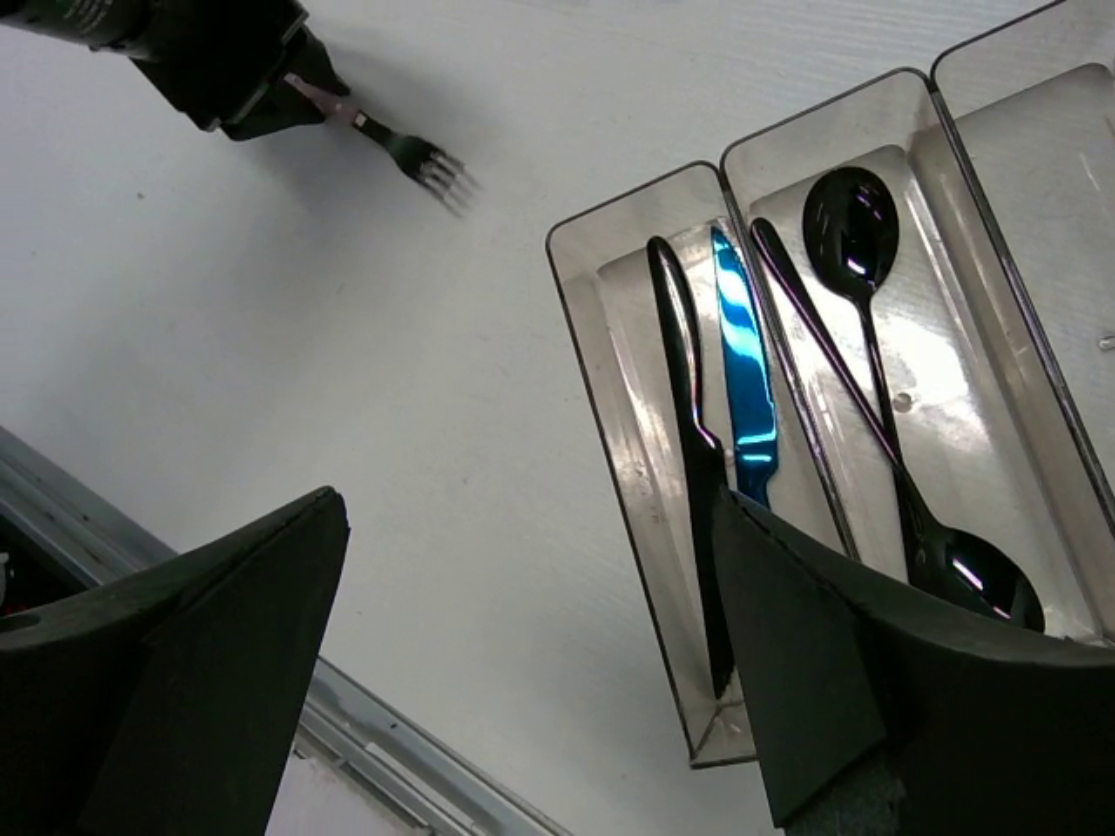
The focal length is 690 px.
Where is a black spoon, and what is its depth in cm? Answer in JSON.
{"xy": [962, 570], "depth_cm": 27.4}
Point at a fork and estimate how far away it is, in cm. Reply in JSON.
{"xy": [436, 169], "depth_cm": 39.1}
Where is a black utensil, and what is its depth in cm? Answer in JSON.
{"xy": [702, 453], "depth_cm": 32.2}
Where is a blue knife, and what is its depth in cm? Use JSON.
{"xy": [741, 335], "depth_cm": 31.8}
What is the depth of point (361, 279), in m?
0.406
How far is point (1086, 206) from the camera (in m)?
0.273
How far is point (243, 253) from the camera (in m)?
0.444
